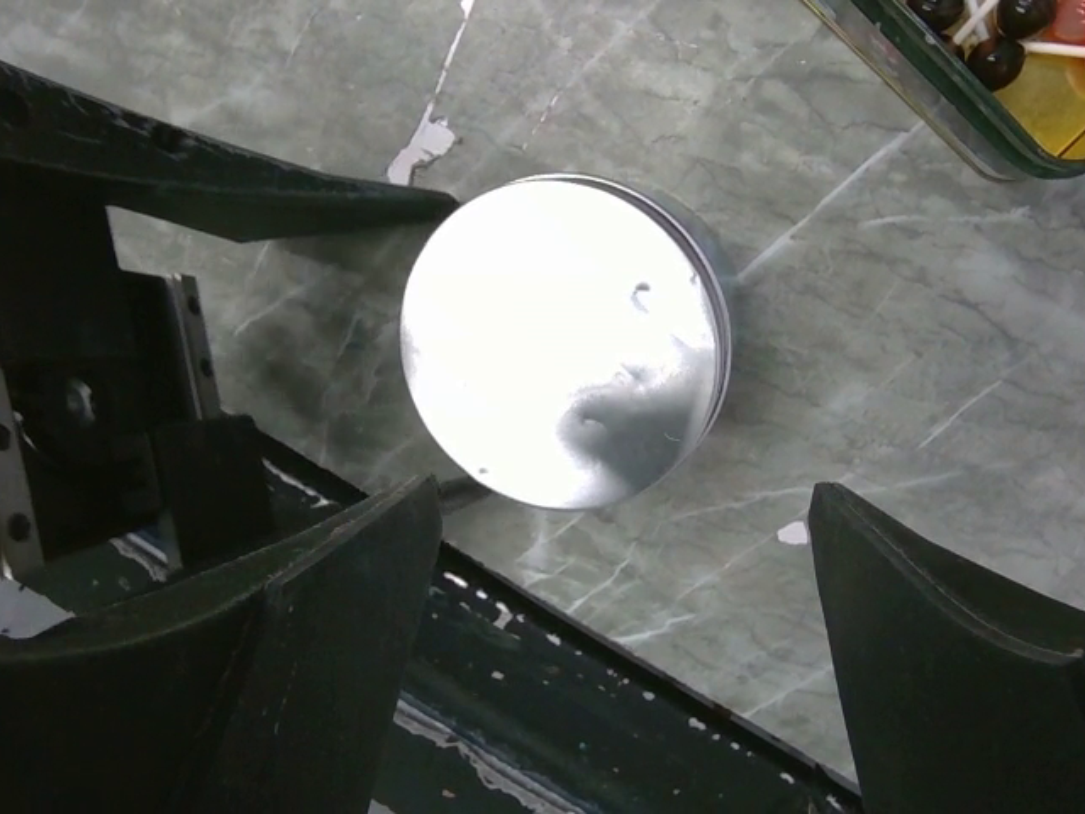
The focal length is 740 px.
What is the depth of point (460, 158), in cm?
23.8
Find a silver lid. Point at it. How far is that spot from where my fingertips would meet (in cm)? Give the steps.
Where the fingertips would meet: pixel (620, 496), depth ≈ 14.9 cm
Silver lid: pixel (563, 338), depth ≈ 17.7 cm
Forward = object depth − fingertip depth = 17.7 − 14.9 = 2.8 cm
Right of the fingertips ≈ -1.5 cm
Down from the fingertips ≈ -3.4 cm
Straight-line distance = √(forward² + right² + down²) = √(2.8² + (-1.5)² + (-3.4)²) = 4.7 cm
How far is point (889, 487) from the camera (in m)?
0.236
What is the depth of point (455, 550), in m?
0.275
